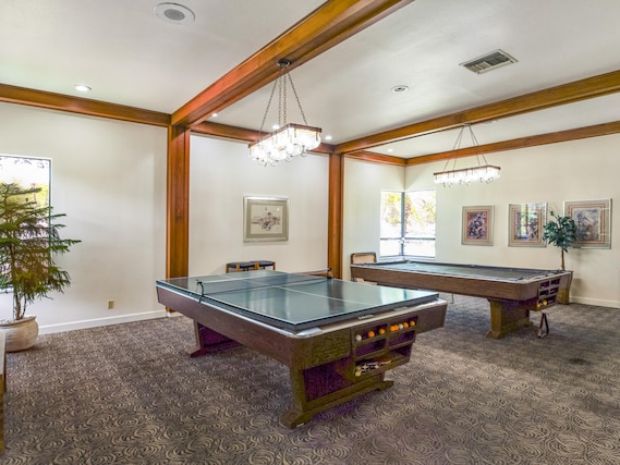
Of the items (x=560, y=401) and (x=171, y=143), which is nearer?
(x=560, y=401)

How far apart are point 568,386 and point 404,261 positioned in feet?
12.0

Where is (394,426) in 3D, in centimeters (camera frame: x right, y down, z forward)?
(59, 133, 252)

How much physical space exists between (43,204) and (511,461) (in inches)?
221

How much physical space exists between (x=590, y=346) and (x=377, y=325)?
10.9 ft

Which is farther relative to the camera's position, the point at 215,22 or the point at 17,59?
the point at 17,59

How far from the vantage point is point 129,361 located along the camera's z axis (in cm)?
383

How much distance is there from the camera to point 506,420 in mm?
2582

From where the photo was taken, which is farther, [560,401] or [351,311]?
[560,401]

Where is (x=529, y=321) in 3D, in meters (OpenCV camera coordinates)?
(3.01, 1.22, 4.98)

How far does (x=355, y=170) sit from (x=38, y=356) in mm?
6422

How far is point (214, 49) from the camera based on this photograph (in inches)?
139

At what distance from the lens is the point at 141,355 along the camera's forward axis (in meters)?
3.99

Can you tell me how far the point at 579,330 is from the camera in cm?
479

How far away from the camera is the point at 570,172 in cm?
662

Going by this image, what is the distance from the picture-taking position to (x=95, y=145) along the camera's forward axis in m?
5.17

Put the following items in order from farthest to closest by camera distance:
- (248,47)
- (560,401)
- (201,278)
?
1. (201,278)
2. (248,47)
3. (560,401)

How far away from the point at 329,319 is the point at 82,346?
3478mm

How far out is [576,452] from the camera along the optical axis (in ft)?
7.20

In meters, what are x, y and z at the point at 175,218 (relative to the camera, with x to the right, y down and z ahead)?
(-2.04, -0.22, 5.71)

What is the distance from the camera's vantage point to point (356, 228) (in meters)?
8.32

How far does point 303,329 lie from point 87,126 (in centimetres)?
465

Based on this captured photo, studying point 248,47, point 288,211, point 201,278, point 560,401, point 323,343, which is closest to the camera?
point 323,343
